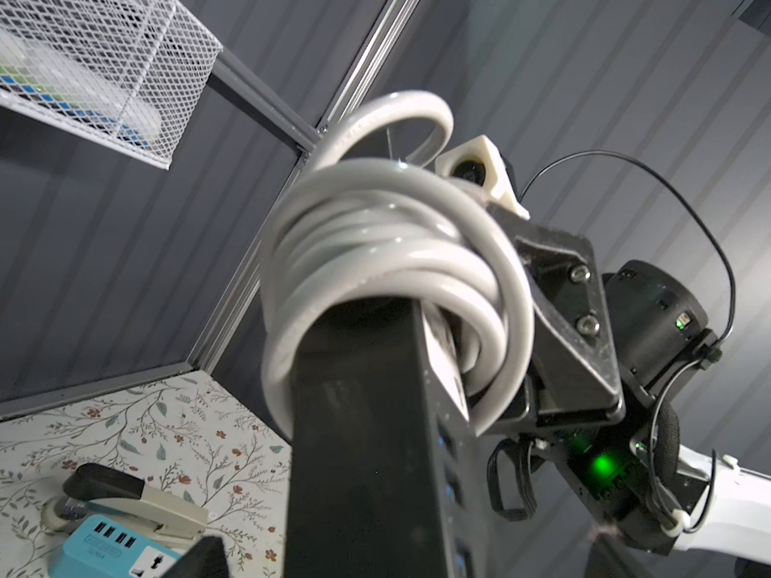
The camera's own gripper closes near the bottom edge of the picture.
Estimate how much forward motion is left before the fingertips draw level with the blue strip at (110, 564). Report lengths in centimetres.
17.7 centimetres
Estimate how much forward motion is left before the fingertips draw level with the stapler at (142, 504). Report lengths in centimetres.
23.7 centimetres
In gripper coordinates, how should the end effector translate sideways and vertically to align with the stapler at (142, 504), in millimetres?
Left: 275 millimetres, down: 259 millimetres
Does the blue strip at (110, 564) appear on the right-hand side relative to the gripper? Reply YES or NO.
NO
